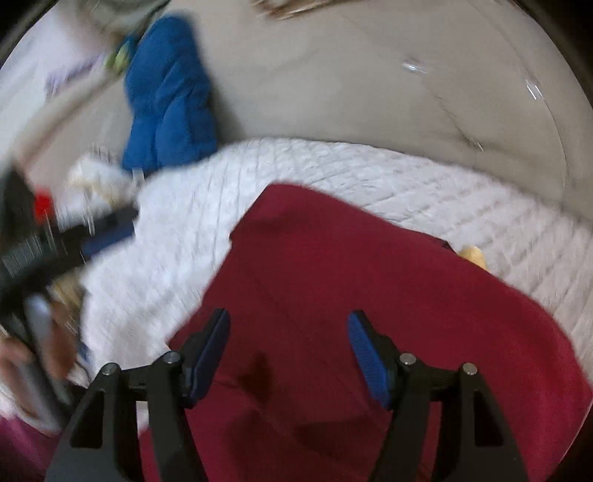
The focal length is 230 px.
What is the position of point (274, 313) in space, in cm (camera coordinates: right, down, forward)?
(-0.9, 4.3, 15.7)

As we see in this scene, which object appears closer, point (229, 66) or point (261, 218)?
point (261, 218)

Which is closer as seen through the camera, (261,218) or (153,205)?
(261,218)

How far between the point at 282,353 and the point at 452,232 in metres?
0.184

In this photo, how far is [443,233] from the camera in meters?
0.176

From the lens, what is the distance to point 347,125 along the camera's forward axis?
1.065 ft

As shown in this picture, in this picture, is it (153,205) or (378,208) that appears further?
(153,205)

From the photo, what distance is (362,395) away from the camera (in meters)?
0.105

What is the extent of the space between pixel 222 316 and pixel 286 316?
0.054 meters

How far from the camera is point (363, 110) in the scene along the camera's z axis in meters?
0.285

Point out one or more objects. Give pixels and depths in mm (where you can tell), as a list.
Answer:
- red garment [371,289]: 142 mm
- small yellow tag [473,256]

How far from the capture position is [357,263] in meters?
0.157

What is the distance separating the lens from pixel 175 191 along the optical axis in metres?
0.440

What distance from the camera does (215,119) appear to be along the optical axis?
520mm

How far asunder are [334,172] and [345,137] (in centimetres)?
11.8

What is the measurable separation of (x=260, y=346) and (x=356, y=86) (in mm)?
357

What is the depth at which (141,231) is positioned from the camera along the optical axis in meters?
0.392

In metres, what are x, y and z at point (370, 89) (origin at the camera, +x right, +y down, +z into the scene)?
(0.121, -0.237, 0.250)
